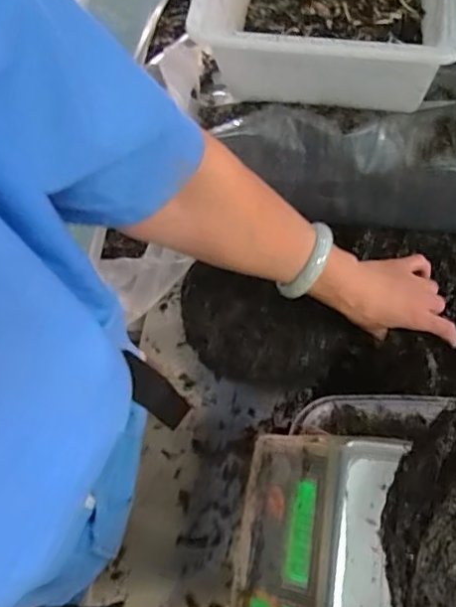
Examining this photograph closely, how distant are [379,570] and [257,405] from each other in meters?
0.290

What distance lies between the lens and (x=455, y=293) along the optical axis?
0.592 meters

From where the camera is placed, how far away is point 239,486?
0.620m

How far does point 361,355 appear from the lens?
1.964ft

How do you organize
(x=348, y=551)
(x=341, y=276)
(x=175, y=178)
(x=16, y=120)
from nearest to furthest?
1. (x=16, y=120)
2. (x=175, y=178)
3. (x=348, y=551)
4. (x=341, y=276)

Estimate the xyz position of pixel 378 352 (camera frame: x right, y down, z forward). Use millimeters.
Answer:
(161, 50, 589)

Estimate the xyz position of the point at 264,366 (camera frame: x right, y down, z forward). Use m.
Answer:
(0.041, 0.063, 0.601)

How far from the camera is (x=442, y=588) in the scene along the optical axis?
0.293 meters

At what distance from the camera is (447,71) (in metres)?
0.549

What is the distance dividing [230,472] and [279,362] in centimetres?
12.8

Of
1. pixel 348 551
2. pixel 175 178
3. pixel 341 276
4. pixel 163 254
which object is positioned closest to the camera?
pixel 175 178

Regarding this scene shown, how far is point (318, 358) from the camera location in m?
0.610

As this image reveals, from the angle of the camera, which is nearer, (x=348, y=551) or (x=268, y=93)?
(x=348, y=551)

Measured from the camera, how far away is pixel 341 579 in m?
0.365

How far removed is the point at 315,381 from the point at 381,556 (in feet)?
0.909

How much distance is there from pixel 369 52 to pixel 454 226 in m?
0.248

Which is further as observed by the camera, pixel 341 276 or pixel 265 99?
pixel 265 99

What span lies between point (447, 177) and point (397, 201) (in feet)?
0.193

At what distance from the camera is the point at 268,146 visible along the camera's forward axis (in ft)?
1.896

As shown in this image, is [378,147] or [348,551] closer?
[348,551]

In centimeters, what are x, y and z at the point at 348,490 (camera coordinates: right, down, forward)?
(8.0, 12.0, 37.5)

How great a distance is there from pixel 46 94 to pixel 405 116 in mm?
401

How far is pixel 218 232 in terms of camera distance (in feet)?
1.250
